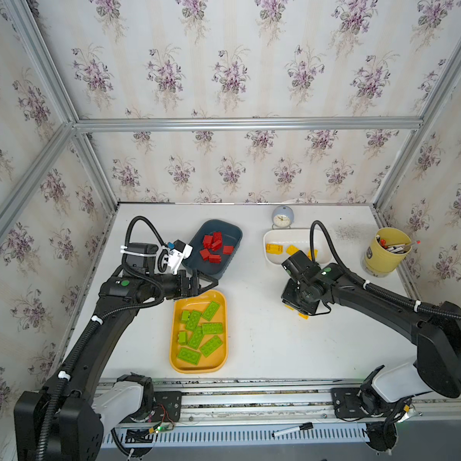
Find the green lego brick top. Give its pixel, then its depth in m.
(207, 328), 0.858 m
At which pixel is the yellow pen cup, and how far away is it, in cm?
(388, 246), 98.7 cm
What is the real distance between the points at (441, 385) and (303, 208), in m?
0.902
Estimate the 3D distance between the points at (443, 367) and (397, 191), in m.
0.917
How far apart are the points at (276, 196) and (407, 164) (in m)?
0.532
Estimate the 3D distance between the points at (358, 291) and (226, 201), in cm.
81.7
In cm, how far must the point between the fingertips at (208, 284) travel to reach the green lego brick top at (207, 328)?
18.8
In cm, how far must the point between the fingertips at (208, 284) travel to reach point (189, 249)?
10.8
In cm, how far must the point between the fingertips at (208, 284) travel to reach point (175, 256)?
11.7
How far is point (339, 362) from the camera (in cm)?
82.4
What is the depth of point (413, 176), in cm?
107.4
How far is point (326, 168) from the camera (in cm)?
117.9
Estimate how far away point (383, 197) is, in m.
1.242
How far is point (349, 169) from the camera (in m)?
1.180
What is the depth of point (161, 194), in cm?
124.7
